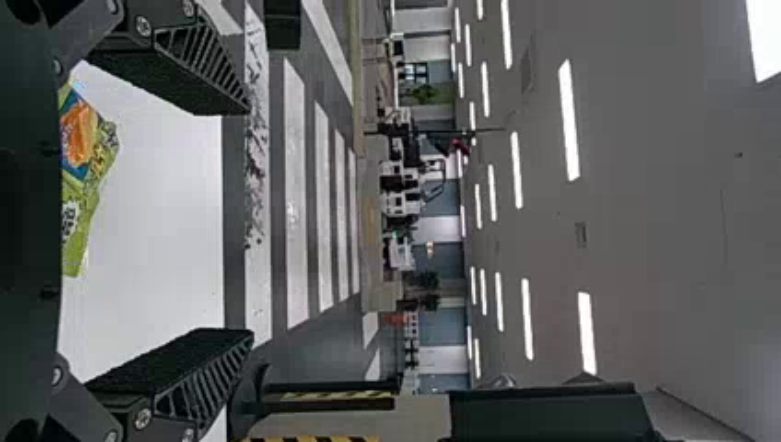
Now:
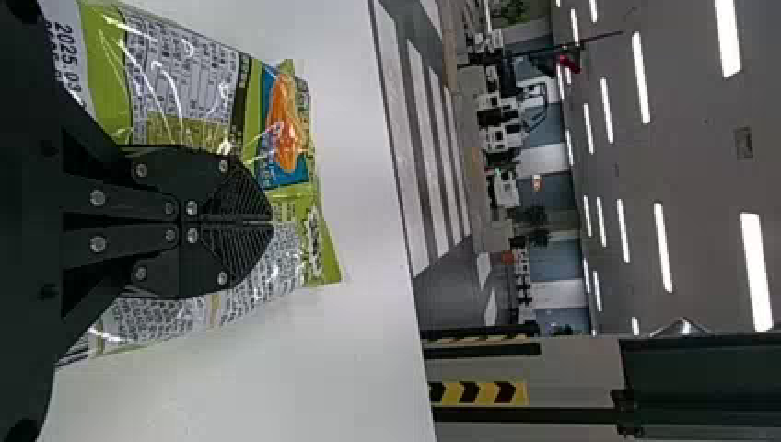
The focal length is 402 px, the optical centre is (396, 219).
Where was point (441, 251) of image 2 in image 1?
[323, 305]
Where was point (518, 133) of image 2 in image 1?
[417, 202]
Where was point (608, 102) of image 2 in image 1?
[493, 185]
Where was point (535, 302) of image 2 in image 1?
[420, 367]
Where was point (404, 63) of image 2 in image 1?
[308, 122]
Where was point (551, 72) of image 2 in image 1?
[445, 152]
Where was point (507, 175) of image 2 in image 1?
[402, 240]
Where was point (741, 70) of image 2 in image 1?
[579, 177]
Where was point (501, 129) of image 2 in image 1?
[401, 196]
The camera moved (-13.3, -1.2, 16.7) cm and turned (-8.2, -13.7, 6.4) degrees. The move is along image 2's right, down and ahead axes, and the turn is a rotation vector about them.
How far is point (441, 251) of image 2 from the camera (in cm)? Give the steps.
In image 1: (323, 305)
Lens distortion: small
With the camera's turn undone = (323, 305) rotated by (8.2, 13.7, -6.4) degrees = (427, 247)
Shift in x = 427 - 441 = -14 px
Pixels from centre = 427 - 396 = 31 px
Depth = (focal length * move right - pixels from centre * move ahead) / shift = (402 * (-13.3) - 31 * 16.7) / (-14) = (-5346.6 - 517.7) / (-14) = -5864.3 / (-14) = 418.9 cm
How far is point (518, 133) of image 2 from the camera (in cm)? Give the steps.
In image 1: (417, 202)
Lens distortion: small
With the camera's turn undone = (417, 202) rotated by (8.2, 13.7, -6.4) degrees = (512, 133)
Shift in x = 512 - 518 = -6 px, too small to triangulate
Depth by eye ≈ 952.8 cm
